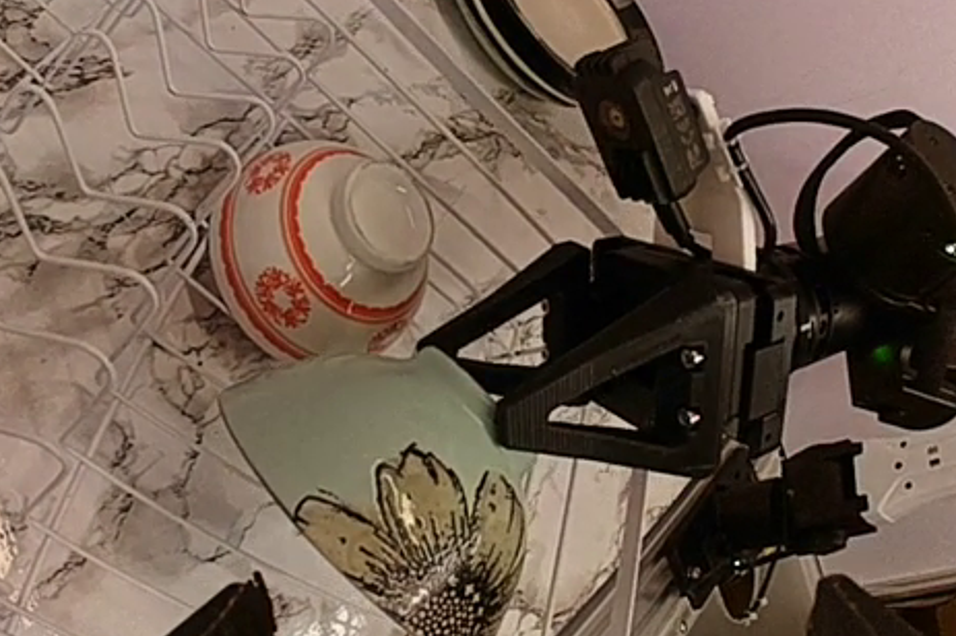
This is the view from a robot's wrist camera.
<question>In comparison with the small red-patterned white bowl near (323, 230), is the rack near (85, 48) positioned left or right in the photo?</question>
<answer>Left.</answer>
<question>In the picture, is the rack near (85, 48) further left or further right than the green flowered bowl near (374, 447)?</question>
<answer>Left.</answer>
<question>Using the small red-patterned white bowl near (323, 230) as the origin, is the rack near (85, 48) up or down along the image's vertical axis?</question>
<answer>Up.</answer>
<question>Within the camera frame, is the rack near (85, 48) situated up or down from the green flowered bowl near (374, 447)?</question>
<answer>Up.</answer>
